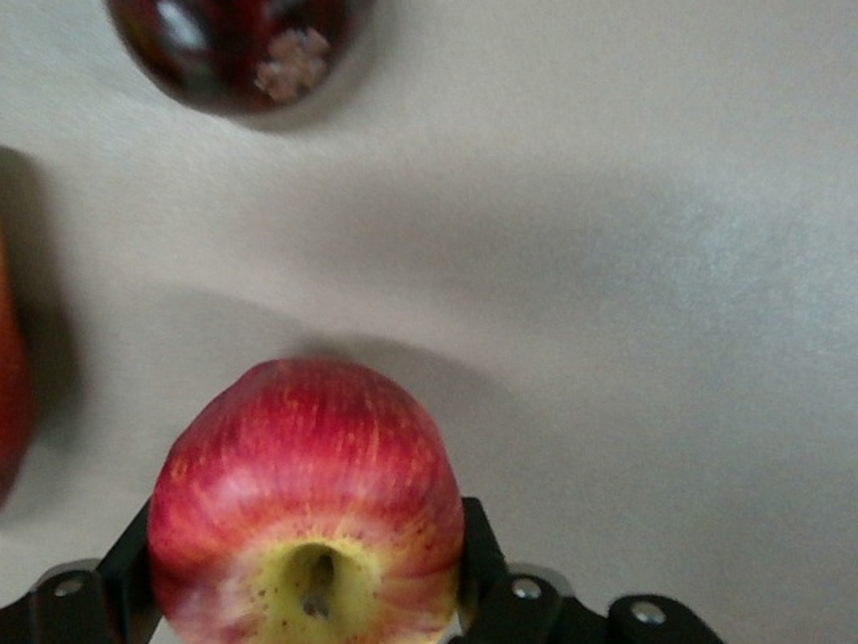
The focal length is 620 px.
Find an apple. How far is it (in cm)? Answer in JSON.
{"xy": [306, 522], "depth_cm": 11.4}
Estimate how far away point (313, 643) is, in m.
0.122
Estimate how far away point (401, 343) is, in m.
0.186
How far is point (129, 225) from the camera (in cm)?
18.2
